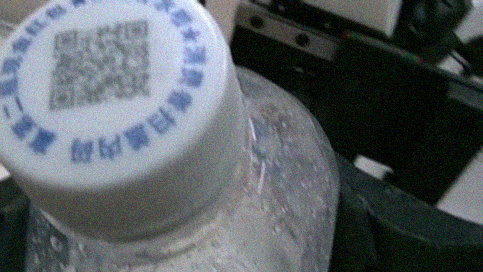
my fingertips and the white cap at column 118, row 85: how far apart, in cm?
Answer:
8.5cm
